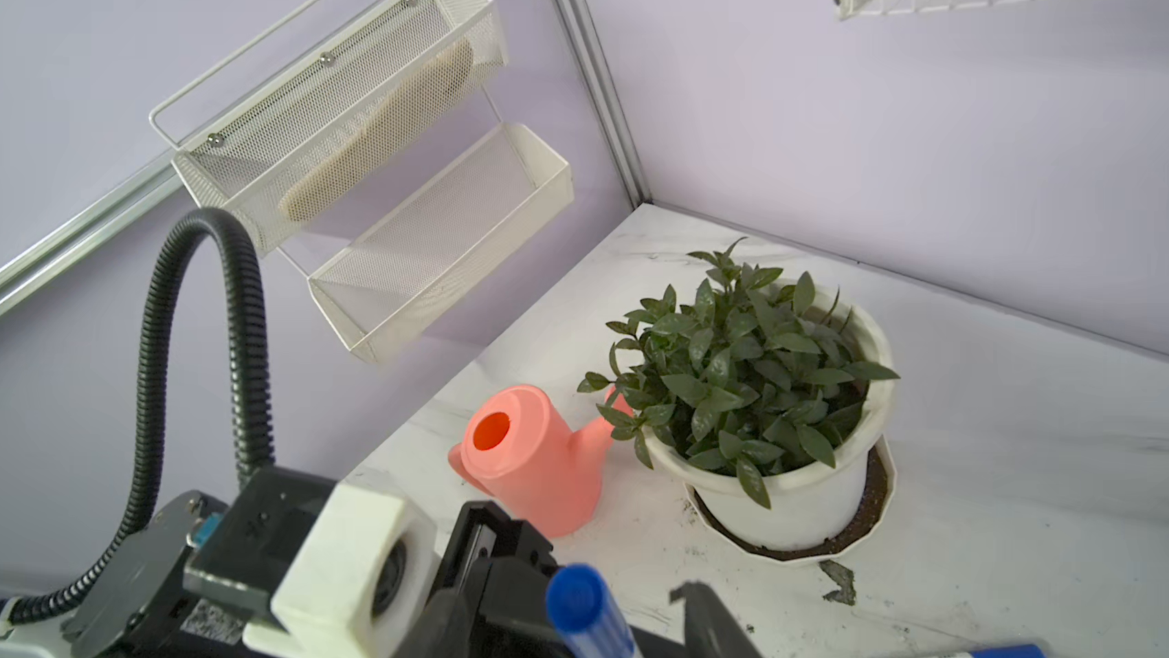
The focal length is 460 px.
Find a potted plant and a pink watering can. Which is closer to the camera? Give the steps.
Potted plant: at (756, 390), depth ≈ 29.2 cm
Pink watering can: at (536, 465), depth ≈ 39.7 cm
Comparison: 29.2 < 39.7
Closer to the camera: potted plant
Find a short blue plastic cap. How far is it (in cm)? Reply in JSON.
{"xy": [577, 591], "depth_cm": 10.5}
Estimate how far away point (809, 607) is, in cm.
34.1
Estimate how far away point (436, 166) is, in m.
0.620
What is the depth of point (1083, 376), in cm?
35.3
